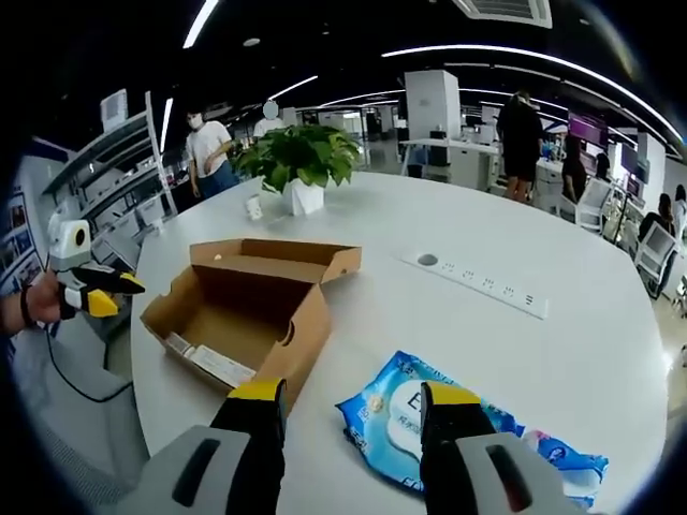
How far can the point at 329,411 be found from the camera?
0.223 m

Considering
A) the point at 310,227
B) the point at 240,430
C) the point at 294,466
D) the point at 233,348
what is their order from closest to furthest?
the point at 240,430
the point at 294,466
the point at 233,348
the point at 310,227

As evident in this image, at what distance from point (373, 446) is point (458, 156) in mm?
3269

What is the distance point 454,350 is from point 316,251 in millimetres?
299

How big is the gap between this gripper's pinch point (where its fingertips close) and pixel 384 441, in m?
0.100

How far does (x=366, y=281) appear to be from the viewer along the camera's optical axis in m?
0.402

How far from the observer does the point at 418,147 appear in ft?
12.308

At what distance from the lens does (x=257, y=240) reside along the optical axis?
478 millimetres

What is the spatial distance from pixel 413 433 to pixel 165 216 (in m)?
2.437

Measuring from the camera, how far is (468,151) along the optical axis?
7.860 ft

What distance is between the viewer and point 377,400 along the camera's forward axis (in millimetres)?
193

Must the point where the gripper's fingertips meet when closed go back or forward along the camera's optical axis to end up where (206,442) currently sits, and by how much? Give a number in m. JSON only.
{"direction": "back", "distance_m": 0.081}

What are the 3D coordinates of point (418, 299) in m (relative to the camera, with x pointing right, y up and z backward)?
(0.105, -0.039, -0.350)

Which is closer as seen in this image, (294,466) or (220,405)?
(294,466)

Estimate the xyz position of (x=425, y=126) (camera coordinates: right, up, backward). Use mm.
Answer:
(1769, 3616, -4420)

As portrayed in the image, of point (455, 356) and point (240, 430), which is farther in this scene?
point (455, 356)

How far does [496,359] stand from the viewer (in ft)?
0.786

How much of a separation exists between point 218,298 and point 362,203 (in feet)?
1.756

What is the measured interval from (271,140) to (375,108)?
5.953 meters

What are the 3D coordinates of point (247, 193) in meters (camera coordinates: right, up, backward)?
(-0.607, 0.472, -1.151)

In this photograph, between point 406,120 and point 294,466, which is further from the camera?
point 406,120

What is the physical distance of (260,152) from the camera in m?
0.488

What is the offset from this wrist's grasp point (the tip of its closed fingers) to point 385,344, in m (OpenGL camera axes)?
(0.033, -0.038, -0.163)

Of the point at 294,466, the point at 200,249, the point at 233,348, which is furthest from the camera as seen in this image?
the point at 200,249

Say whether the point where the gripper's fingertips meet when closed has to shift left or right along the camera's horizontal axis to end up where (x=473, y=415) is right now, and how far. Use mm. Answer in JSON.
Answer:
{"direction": "right", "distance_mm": 33}

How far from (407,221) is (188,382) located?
600 mm

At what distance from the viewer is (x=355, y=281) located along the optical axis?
1.331ft
